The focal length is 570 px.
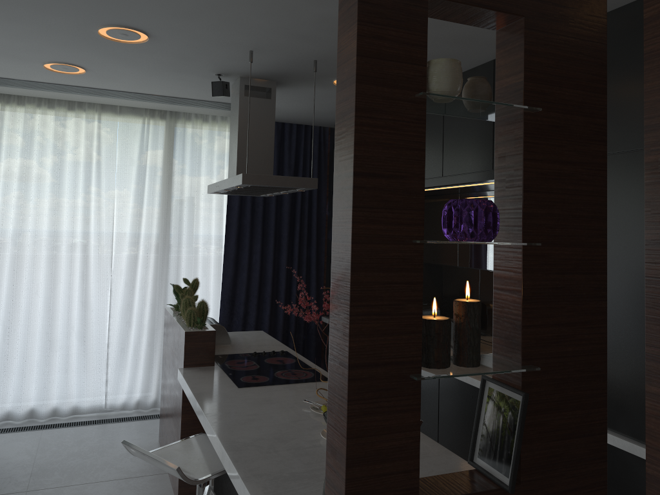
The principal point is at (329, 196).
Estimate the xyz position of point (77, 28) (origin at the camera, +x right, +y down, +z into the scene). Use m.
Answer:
(-1.29, -0.86, 2.90)

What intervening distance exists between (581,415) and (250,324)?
13.1 ft

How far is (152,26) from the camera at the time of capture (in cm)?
284

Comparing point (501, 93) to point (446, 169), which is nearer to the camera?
point (501, 93)

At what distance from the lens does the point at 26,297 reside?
451 centimetres

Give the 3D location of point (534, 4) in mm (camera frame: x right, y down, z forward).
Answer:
(508, -478, 1414)

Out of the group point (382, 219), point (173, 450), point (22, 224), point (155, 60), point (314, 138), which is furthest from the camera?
point (314, 138)

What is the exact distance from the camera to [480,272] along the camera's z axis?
169 inches

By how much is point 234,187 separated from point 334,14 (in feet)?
3.91

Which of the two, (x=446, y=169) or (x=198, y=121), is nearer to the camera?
(x=446, y=169)

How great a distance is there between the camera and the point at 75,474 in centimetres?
354

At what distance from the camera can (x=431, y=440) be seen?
2206mm

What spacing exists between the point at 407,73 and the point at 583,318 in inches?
30.0

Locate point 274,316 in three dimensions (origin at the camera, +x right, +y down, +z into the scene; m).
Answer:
(-0.51, 1.11, 5.25)

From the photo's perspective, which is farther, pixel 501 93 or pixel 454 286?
pixel 454 286

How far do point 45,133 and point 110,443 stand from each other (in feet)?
8.04

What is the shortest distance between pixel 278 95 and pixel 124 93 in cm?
117

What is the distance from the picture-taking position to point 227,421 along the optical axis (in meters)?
2.36

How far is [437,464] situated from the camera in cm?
198

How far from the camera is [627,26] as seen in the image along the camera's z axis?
2.39m

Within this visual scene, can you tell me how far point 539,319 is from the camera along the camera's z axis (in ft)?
4.52

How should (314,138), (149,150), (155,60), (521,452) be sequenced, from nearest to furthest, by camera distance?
(521,452) < (155,60) < (149,150) < (314,138)

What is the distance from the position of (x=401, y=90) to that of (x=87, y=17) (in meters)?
2.08
